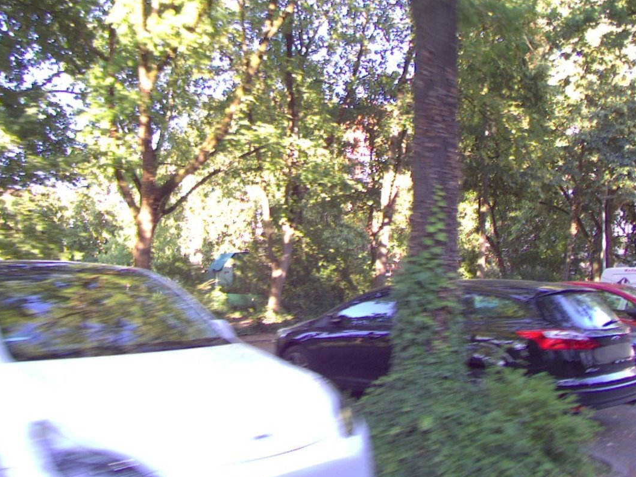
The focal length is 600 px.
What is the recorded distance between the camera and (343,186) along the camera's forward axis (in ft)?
51.9

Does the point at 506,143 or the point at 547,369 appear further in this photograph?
the point at 506,143

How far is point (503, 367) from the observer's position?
5.89 meters

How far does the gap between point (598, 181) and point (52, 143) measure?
931 inches

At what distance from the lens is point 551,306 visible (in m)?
6.01

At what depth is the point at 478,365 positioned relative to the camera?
608 cm

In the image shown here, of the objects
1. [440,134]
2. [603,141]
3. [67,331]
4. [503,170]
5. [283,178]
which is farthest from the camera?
[603,141]

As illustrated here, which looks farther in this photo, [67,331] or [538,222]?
[538,222]

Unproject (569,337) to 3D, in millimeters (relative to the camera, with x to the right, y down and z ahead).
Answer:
(2281, 887, 5789)

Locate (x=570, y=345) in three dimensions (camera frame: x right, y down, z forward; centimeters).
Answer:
(227, 94, 574)

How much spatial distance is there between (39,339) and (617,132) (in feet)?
82.1

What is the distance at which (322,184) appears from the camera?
17631 millimetres

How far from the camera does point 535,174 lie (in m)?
22.3

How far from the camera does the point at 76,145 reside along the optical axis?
14440mm

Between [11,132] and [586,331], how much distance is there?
10295mm

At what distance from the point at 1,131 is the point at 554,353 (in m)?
10.5

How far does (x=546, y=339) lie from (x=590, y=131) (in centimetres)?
2074

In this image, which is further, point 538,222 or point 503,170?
point 538,222

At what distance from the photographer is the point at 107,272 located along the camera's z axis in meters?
3.91

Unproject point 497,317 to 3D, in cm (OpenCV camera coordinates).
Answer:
(173, 75, 612)

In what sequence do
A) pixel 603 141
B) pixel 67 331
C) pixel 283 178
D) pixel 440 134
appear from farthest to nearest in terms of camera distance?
1. pixel 603 141
2. pixel 283 178
3. pixel 440 134
4. pixel 67 331

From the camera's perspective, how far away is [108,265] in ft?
13.4

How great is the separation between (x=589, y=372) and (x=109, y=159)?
33.6 feet
